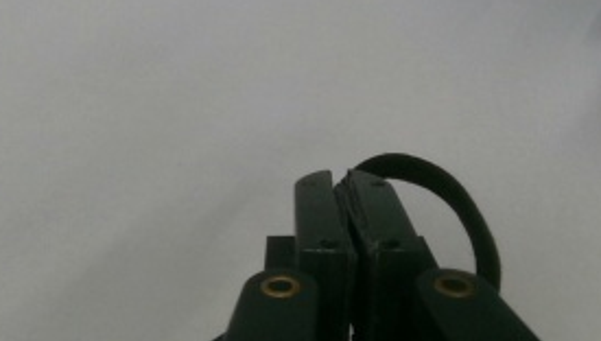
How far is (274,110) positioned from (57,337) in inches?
4.25

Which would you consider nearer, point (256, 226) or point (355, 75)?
point (256, 226)

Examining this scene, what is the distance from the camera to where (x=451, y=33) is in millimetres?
214

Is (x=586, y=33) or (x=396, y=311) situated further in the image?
(x=586, y=33)

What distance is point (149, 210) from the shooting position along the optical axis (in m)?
0.16

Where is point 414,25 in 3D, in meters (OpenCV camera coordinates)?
(0.051, -0.065, 0.215)

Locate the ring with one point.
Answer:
[438, 202]

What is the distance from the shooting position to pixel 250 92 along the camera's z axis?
18.9 centimetres

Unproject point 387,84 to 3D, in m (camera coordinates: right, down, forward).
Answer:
(0.036, -0.036, 0.198)

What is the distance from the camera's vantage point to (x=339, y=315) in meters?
0.08

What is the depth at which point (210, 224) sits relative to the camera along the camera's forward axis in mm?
162

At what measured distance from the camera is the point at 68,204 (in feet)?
0.53

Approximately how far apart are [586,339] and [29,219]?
190mm

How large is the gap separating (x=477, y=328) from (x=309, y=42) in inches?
6.40

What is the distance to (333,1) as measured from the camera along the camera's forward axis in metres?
0.22

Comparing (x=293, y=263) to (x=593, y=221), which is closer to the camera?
(x=293, y=263)

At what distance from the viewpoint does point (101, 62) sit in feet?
0.62

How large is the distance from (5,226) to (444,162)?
0.516ft
